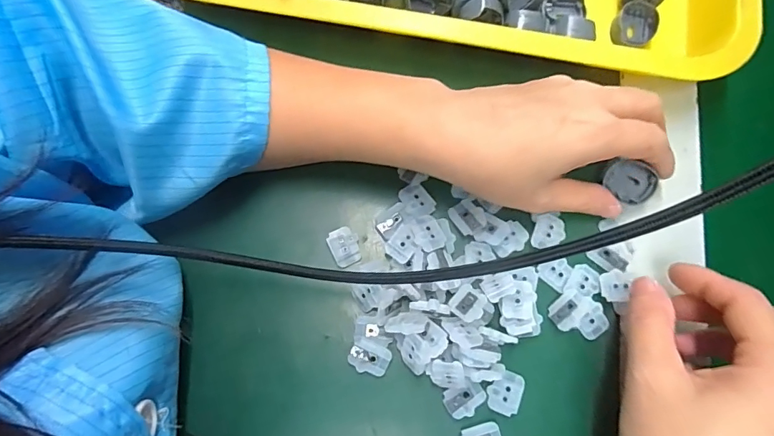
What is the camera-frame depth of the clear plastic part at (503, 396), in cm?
23.8
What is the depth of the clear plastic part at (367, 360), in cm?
24.0
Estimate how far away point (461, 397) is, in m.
0.233
